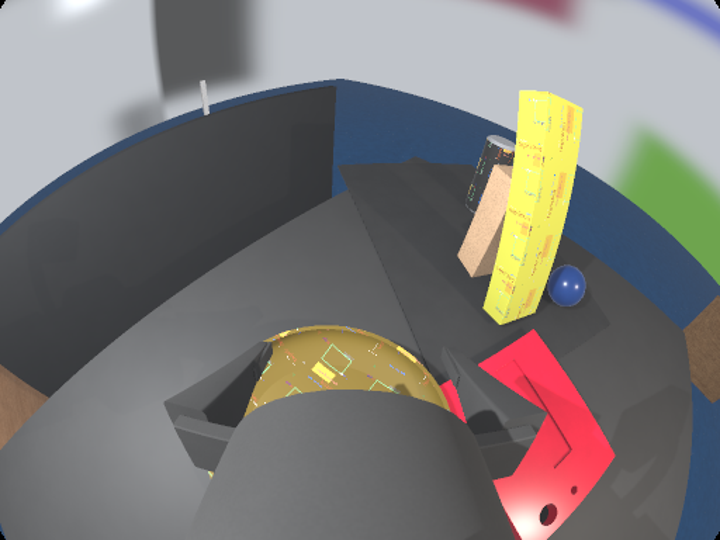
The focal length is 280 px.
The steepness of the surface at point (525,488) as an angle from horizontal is 0°.
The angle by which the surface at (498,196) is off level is 90°.
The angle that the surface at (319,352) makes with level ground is 28°.
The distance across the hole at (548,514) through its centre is 2.2 cm.
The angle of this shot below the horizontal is 47°.
